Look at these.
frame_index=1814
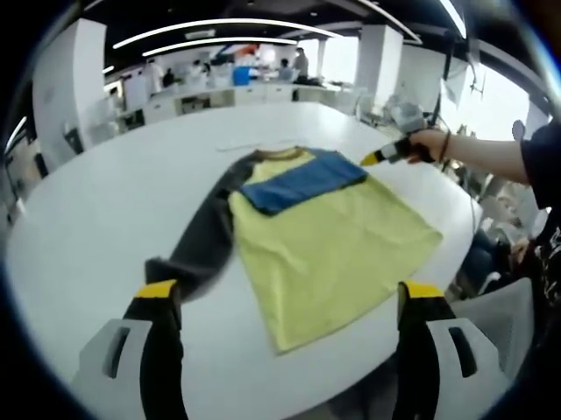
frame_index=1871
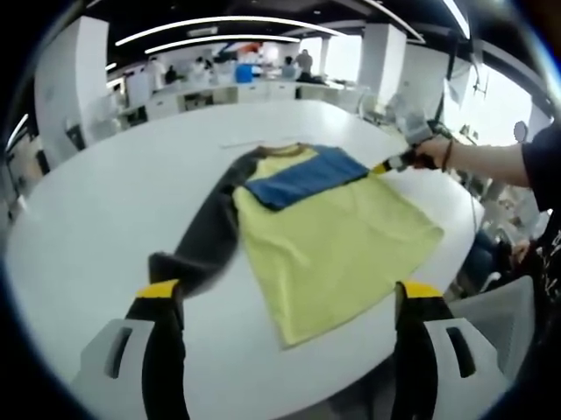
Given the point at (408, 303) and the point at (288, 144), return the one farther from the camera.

It's the point at (288, 144).

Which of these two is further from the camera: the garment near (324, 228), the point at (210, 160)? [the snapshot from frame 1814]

I'd go with the point at (210, 160).

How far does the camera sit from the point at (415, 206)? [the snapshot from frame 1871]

Depth: 35.2 cm.

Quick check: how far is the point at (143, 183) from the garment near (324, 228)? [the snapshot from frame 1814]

Estimated: 43.3 cm.

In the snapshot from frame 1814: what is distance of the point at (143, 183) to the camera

It's about 36.1 cm away.

